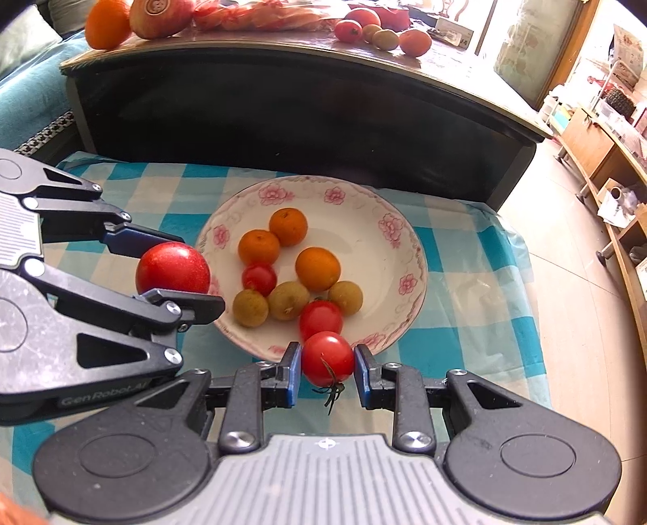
Operator: Can you measure point (213, 385) to point (191, 223)? (in m) Round it.
Robot: 0.22 meters
Operator: Camera-to-point (213, 385) range? (in m) Round it.
Robot: 0.09 meters
Operator: Between point (245, 32) and point (542, 284), what's closest to the camera?
Robot: Point (245, 32)
Operator: the camera and point (191, 223) more than 0.1 meters apart? Return a boolean.
Robot: True
Operator: distance from point (159, 125) to point (346, 35)? (in m) Round it.
Robot: 0.23 meters
Operator: Would point (346, 35) be more than 0.1 meters from the camera in this shot? Return a boolean.
Robot: True
